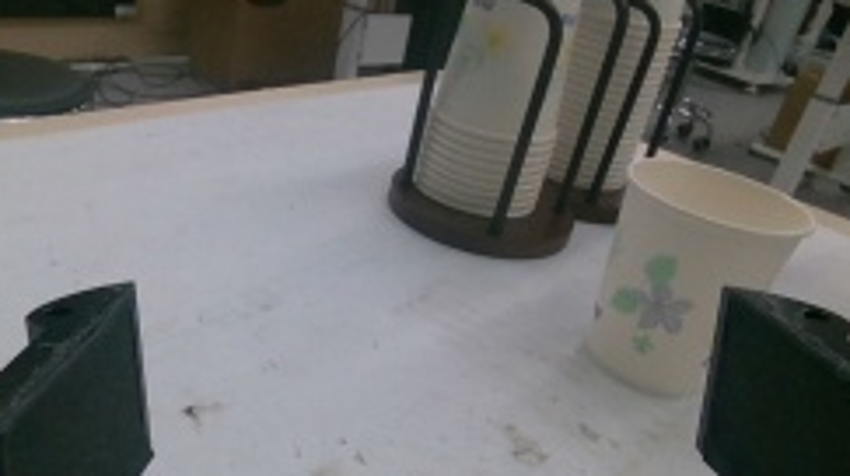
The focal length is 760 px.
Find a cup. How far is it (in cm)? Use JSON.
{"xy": [708, 229], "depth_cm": 27.4}
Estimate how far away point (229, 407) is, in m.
0.26
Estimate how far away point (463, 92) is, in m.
0.39
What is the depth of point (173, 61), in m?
2.92
